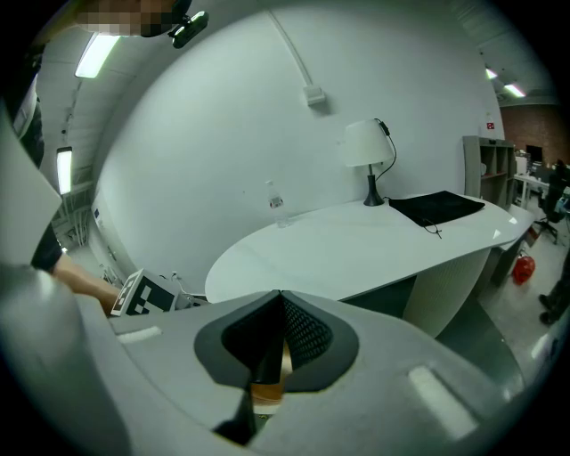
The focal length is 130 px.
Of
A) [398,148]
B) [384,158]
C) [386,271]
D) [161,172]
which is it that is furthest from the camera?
[161,172]

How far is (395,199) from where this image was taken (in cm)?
46.9

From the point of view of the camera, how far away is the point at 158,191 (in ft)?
2.752

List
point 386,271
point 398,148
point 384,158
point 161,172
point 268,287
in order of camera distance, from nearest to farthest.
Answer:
point 386,271, point 268,287, point 384,158, point 398,148, point 161,172

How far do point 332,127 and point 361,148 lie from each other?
227 mm

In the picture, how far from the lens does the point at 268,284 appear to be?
0.323 m

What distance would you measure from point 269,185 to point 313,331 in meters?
0.562

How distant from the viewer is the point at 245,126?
0.597 m

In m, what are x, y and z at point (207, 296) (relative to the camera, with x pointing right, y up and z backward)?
(-0.211, -0.201, -0.330)

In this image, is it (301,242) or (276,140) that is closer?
(301,242)

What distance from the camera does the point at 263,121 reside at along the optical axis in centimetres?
57.6

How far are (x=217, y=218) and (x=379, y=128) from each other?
3.169 feet

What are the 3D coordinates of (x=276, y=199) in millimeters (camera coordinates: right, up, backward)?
(-26, 114, -580)

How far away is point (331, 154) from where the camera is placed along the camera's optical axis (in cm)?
59.3

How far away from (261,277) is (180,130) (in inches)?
39.38

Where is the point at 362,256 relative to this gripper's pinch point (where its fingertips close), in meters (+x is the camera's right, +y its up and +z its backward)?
(0.202, -0.025, -0.193)

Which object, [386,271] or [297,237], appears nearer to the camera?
[386,271]

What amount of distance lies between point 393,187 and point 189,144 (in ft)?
3.954

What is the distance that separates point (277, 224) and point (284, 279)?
347 mm

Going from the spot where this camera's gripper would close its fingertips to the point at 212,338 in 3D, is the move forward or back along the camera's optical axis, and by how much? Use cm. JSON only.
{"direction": "back", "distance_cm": 6.4}

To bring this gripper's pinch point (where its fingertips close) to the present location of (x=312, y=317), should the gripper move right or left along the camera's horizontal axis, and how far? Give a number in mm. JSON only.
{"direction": "right", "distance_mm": 23}

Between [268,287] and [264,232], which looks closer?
[268,287]

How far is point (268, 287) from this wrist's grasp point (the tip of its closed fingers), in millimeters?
232

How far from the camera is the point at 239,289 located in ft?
1.097

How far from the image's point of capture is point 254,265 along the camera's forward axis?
41.9 cm

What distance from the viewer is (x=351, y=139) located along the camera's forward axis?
437mm

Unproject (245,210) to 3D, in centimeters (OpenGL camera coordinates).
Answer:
(-22.0, 8.7, -78.3)
